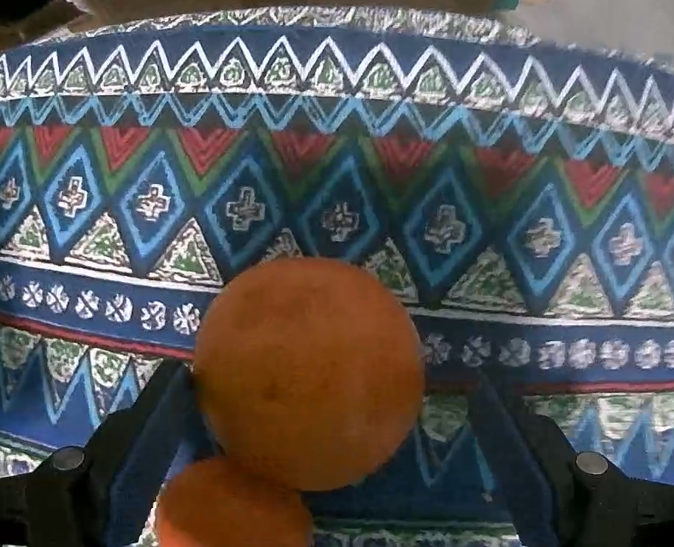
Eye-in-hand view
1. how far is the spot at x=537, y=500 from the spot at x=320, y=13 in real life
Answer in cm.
16.8 centimeters
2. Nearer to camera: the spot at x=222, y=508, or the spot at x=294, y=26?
The spot at x=222, y=508
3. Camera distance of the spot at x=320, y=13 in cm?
15.2 centimeters
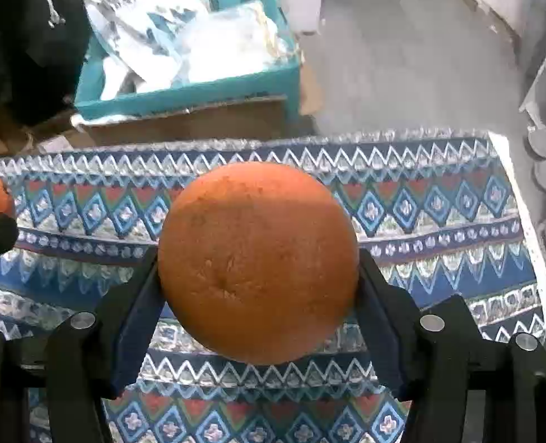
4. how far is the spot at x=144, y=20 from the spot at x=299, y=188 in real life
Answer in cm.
50.0 centimeters
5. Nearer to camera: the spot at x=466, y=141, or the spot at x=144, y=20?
The spot at x=466, y=141
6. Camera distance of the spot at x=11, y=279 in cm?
28.7 centimeters
